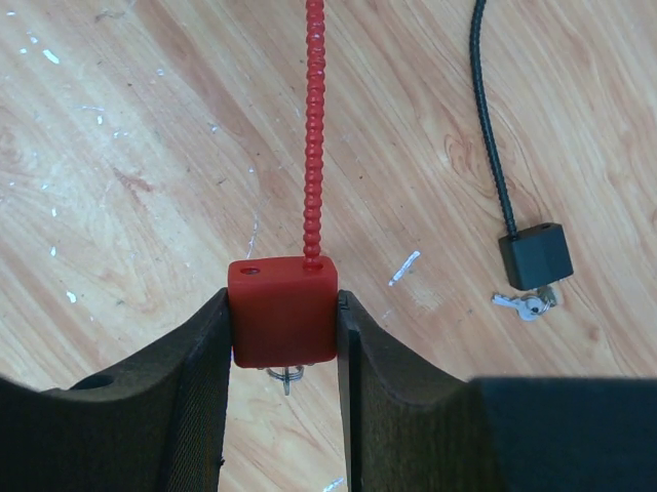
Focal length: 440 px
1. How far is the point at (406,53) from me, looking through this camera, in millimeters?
246 millimeters.
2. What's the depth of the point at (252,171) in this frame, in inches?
9.5 inches.
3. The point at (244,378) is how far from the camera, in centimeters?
25.6 centimeters.
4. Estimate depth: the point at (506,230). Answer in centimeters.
26.9 centimeters.
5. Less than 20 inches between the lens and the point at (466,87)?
Yes.
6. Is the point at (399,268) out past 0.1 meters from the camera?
Yes.
